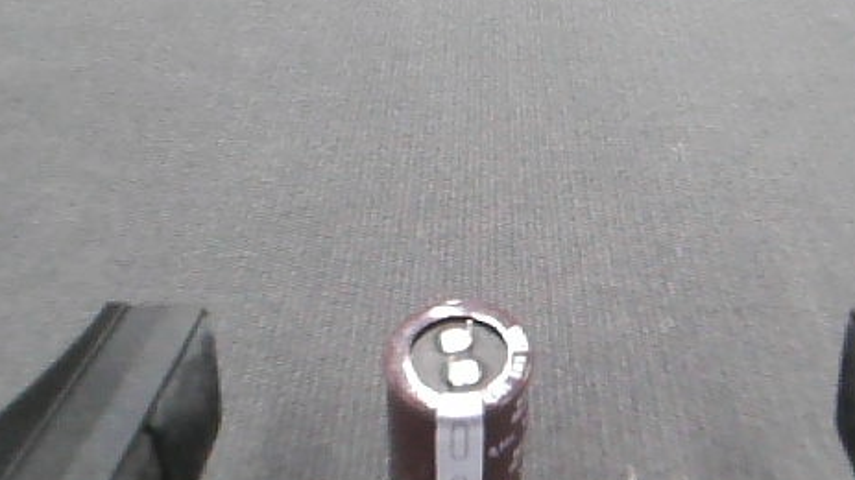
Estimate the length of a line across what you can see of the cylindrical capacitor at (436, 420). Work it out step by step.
Actual span ≈ 2.6 cm
Edge pixels: (388, 420), (525, 420)
Span in pixels = 525 - 388 = 137 px
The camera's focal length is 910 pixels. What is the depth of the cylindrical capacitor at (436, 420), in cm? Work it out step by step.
Distance from the camera = focal length * actual span / span in pixels = 910 * 2.6 / 137 = 17.3 cm
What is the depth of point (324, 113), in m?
0.310
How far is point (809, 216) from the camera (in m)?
0.293
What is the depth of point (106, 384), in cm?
9.5
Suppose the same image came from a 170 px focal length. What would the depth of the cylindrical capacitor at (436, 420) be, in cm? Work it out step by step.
Distance from the camera = focal length * actual span / span in pixels = 170 * 2.6 / 137 = 3.2 cm
